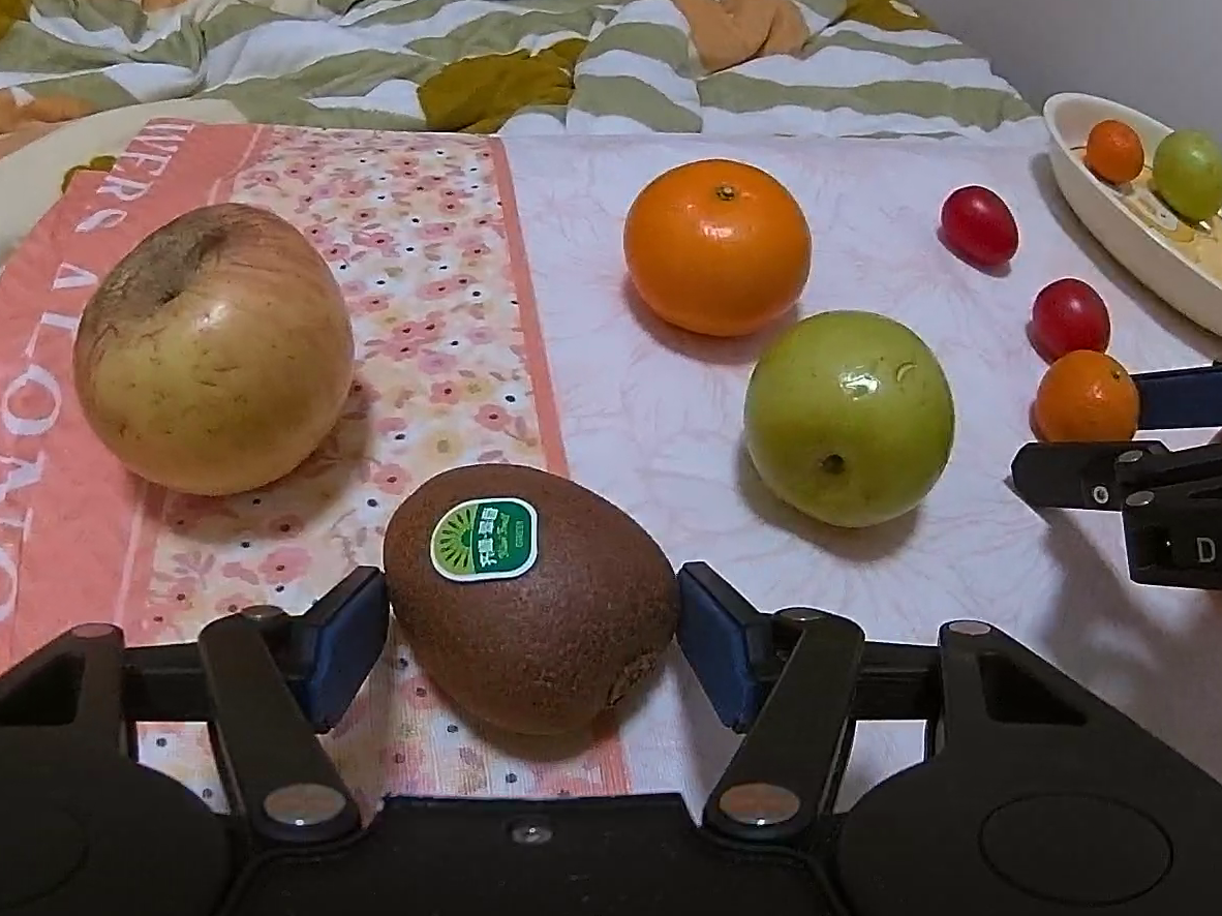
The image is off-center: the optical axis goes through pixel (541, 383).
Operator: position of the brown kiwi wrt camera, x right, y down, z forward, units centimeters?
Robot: (0.0, 3.6, 13.1)
